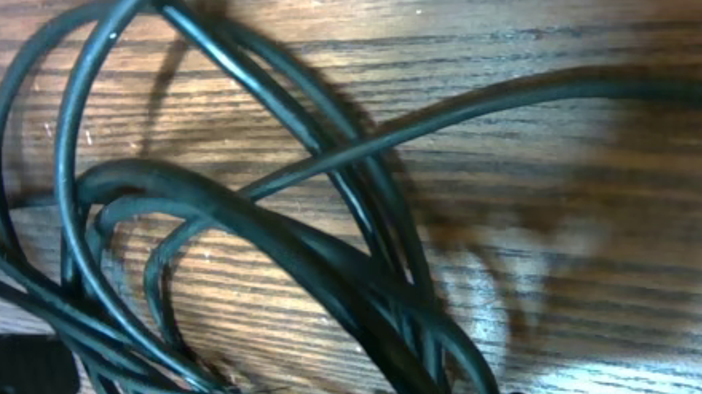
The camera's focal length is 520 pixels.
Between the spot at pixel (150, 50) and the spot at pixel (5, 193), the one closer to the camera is the spot at pixel (150, 50).
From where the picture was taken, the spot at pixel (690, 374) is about nine centimetres away.
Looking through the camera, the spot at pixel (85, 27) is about twelve centimetres away.
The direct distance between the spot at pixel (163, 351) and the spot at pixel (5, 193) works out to six centimetres.
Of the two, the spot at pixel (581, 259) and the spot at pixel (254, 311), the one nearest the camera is the spot at pixel (581, 259).
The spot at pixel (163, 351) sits fourteen centimetres from the camera.
